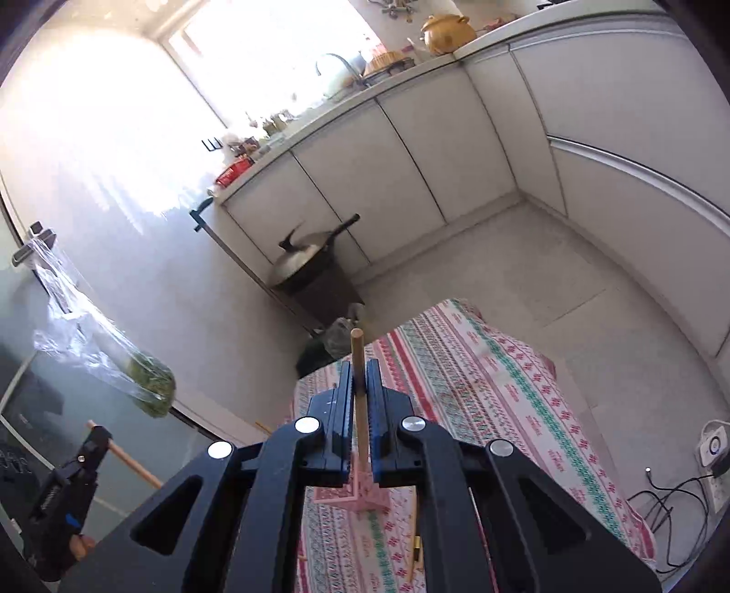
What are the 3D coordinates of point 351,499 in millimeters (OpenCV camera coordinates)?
(-11, 261, 304)

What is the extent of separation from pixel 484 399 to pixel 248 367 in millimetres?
738

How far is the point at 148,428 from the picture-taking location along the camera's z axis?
38.7 centimetres

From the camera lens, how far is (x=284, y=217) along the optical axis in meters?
1.169

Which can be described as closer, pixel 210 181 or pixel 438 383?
pixel 438 383

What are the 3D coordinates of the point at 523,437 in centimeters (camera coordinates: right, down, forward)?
(23.8, 19.8, 32.4)

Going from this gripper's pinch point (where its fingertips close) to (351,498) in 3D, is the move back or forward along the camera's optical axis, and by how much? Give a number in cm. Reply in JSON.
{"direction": "forward", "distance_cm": 17.6}

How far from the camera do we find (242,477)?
62 mm

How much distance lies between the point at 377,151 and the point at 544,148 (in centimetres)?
64.2

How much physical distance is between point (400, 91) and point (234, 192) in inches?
31.95

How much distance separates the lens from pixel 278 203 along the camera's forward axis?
1127 millimetres

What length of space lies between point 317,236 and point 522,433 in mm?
944

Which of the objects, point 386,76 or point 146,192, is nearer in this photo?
point 146,192

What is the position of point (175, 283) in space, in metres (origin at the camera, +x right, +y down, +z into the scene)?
(-0.561, -0.055, 0.723)

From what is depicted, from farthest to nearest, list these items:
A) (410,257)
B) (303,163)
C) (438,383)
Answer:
1. (410,257)
2. (303,163)
3. (438,383)

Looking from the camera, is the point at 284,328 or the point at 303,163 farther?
the point at 284,328

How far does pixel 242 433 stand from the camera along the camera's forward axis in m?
0.584

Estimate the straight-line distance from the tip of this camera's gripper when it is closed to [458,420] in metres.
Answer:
0.360

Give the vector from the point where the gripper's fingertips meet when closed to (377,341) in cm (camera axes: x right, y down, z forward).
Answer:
(3.9, 5.6, 52.2)

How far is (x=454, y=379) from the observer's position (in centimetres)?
45.9

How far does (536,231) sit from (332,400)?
118.6 cm

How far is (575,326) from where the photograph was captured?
62.2 centimetres

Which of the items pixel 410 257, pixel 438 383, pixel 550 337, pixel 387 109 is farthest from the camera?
pixel 410 257

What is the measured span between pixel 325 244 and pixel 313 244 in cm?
7.5

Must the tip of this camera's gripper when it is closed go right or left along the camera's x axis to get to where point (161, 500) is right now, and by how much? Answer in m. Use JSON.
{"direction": "left", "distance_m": 0.048}

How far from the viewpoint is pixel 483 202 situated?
1.145 m

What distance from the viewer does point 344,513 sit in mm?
381
